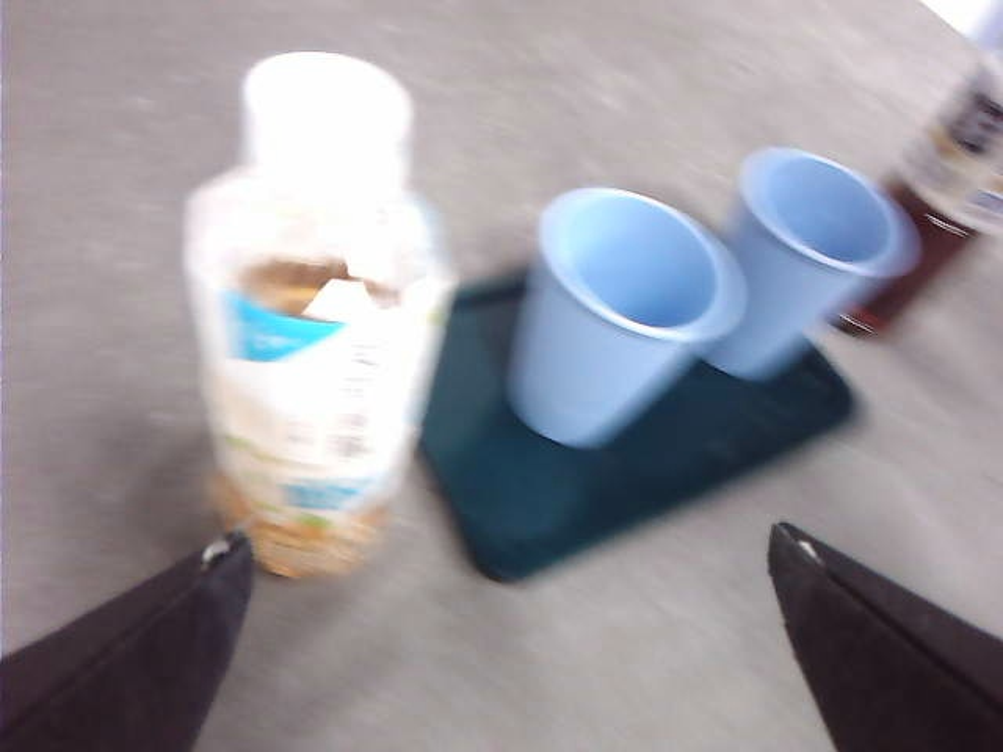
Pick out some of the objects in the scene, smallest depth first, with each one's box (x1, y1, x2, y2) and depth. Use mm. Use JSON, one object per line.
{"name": "clear plastic bottle", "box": [185, 52, 454, 577], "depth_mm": 164}
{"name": "dark green tray", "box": [422, 274, 853, 581], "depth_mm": 342}
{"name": "light blue cup", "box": [509, 188, 744, 448], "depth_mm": 356}
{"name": "clear plastic bottle", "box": [840, 50, 1003, 335], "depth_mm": 393}
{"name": "light blue cup", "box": [705, 147, 917, 381], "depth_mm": 401}
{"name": "dark brown bottle", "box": [840, 180, 978, 335], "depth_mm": 418}

